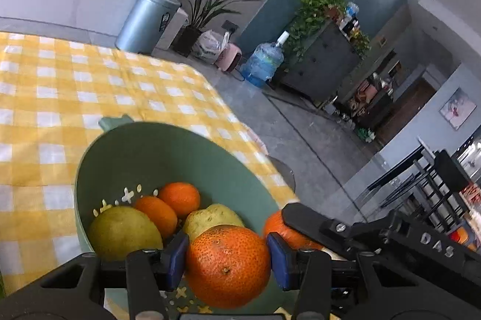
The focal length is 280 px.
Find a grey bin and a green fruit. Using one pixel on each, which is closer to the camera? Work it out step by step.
Grey bin: at (155, 7), depth ≈ 127.0 cm
Green fruit: at (200, 220), depth ≈ 24.5 cm
Comparison: 24.5 < 127.0
Closer: green fruit
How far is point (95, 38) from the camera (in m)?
1.340
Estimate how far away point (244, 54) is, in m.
2.528
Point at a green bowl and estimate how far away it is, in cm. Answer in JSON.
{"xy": [132, 155], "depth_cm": 24.6}
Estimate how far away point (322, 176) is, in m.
1.943
